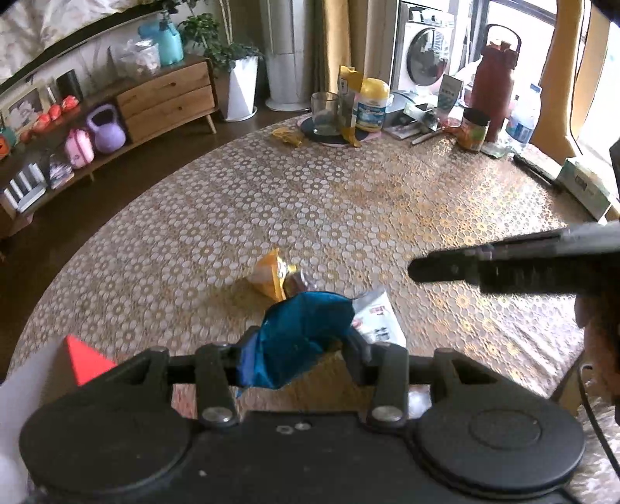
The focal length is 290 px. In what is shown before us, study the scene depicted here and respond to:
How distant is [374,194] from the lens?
17.16 inches

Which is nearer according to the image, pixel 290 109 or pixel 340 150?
pixel 340 150

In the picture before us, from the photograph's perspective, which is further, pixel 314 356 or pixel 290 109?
pixel 290 109

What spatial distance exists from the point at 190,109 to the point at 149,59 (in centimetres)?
38.4

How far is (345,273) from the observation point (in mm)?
349

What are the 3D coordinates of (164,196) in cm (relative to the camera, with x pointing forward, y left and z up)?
(44.8, 24.1, 11.7)

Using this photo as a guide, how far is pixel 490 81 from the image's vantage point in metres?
0.455

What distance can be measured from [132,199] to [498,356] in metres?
1.479

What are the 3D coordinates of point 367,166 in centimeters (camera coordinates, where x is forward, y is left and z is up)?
(48.1, -11.1, 17.3)

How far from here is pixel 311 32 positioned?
1.256 m

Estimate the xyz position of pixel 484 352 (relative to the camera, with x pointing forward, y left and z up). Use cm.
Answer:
(27.7, -20.9, -10.3)

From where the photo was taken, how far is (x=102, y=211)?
1.168m

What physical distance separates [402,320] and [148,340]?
0.976ft

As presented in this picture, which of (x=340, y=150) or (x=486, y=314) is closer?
(x=486, y=314)

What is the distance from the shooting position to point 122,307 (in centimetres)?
32.4

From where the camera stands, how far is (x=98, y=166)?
1185 millimetres

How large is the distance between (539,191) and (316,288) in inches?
21.59

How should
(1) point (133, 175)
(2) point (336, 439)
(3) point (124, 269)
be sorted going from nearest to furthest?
(2) point (336, 439) < (3) point (124, 269) < (1) point (133, 175)

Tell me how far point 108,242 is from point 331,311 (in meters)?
0.425

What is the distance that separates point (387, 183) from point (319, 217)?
14.1cm

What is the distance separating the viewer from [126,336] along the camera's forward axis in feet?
0.985

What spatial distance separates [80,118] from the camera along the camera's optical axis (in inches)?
39.19

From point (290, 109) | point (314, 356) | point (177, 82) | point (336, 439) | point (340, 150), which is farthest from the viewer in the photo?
point (290, 109)
